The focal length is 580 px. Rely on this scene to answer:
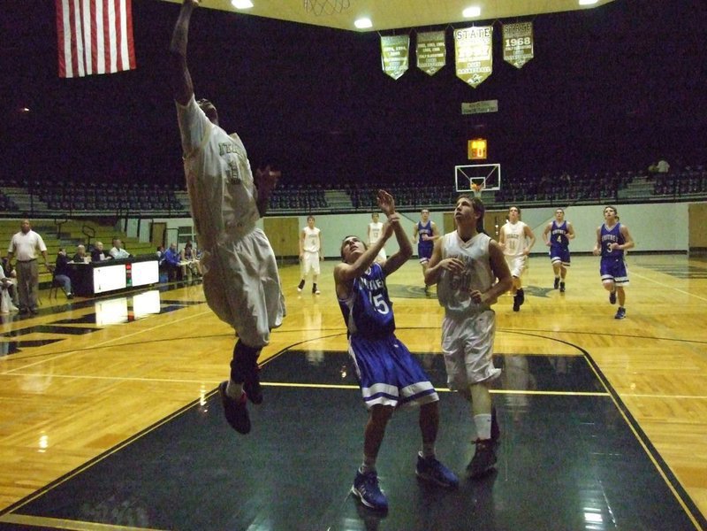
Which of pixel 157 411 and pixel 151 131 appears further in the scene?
pixel 151 131

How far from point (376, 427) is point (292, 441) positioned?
1.13m

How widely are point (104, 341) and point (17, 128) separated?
15.2 m

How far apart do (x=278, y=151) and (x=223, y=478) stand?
79.8ft

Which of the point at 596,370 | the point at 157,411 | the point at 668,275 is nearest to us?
the point at 157,411

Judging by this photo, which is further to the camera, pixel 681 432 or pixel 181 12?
pixel 681 432

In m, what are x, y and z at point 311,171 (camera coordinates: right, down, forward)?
(-1.99, -4.47, 27.75)

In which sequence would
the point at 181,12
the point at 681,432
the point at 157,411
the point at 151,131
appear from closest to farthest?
the point at 181,12 → the point at 681,432 → the point at 157,411 → the point at 151,131

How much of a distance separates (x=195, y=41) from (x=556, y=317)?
13.8 metres

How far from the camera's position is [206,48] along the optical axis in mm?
18141

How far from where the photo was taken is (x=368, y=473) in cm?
305

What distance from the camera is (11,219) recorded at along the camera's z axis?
17.1 metres

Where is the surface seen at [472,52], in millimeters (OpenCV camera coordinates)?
(2645, -4729, 13000)

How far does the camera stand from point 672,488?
123 inches

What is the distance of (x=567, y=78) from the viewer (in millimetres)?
21953

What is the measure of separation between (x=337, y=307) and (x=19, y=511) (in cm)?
795

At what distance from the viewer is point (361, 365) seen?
308 cm

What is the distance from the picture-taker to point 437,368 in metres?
5.91

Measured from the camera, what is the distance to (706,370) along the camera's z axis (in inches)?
221

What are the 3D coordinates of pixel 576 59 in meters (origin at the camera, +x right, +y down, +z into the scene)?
(8.00, -7.36, 20.94)

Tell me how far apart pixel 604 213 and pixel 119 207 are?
1567 cm

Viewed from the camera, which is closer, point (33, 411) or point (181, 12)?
point (181, 12)

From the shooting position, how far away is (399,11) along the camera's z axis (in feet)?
38.7
